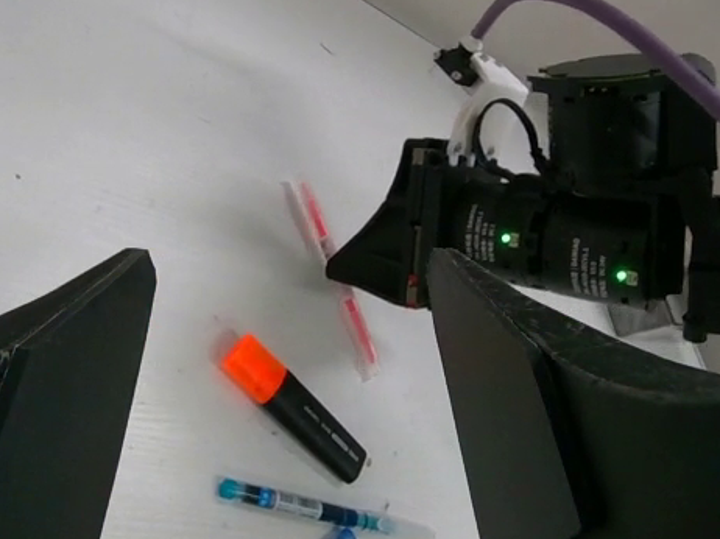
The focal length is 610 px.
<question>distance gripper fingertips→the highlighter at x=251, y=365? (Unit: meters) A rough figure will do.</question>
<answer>Around 0.20 m to the highlighter at x=251, y=365.</answer>
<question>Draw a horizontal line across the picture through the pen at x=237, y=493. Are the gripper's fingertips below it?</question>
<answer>No.</answer>
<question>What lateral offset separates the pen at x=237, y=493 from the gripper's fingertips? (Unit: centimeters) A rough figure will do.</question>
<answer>About 3 cm to the left.</answer>
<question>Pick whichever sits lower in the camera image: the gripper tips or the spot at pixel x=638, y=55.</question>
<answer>The gripper tips are lower in the camera image.</answer>
